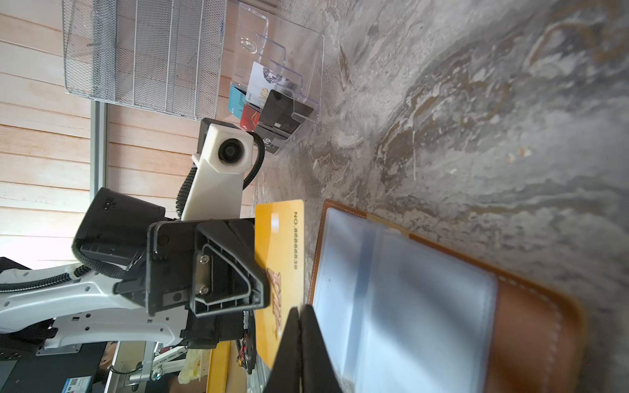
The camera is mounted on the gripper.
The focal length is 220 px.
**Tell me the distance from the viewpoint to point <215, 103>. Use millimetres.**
It's roughly 586 mm from the lens.

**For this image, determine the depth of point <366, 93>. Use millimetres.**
Close to 168 mm.

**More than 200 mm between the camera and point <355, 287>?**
nope

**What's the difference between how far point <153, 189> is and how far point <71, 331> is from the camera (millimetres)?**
351 mm.

